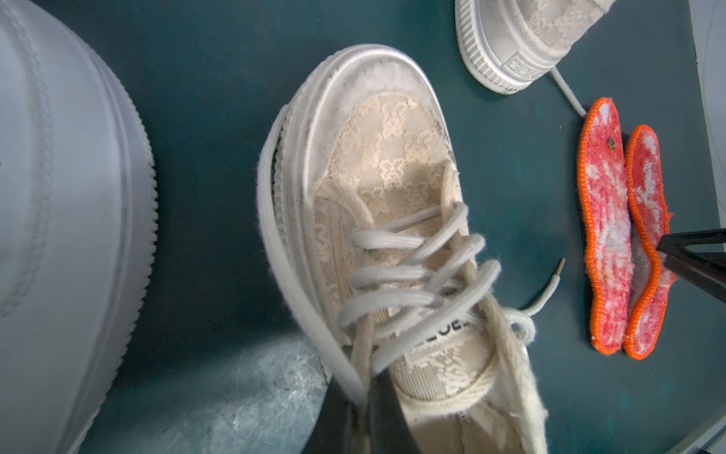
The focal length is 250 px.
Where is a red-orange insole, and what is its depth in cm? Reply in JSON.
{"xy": [601, 158], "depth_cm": 24.4}
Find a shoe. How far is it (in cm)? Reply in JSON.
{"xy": [76, 163], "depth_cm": 8.0}
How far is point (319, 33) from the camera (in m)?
0.156
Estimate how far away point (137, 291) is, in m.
0.101
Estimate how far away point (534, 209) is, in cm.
22.0
